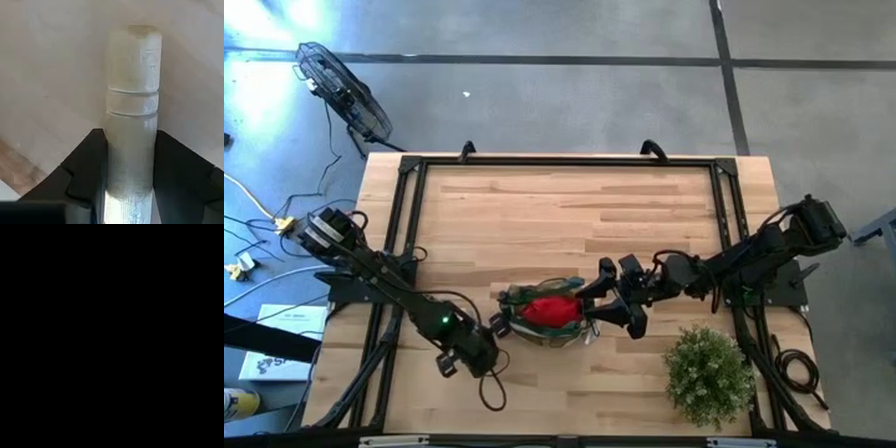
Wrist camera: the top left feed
Operator: what is distance between the point at <145, 162> and the wooden handle near <132, 123>
I need it in millimeters. Return JSON.
Robot: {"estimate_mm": 15}
Operator: what is distance between the point at <202, 137> and the point at <164, 113>
I need it in millimeters. Return JSON.
Robot: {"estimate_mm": 15}
Operator: what is distance between the point at <146, 30> and the point at <127, 6>
I need it in millimeters. Return JSON.
Robot: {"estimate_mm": 12}
Operator: what is distance between the point at <93, 22> and the point at <110, 103>
I need it in millimeters. Return JSON.
Robot: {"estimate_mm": 29}
Operator: Checking: how far is the wooden handle near <132, 123> from my camera right now? I need it in millimeters. Return JSON.
Robot: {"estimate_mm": 94}
Operator: Depth reading at the point at <164, 113>? I need it in millimeters. Return JSON.
Robot: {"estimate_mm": 100}
Operator: If I'm looking through this camera, how far away is the point at <110, 103>? I need it in millimeters. Return JSON.
Robot: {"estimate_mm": 95}
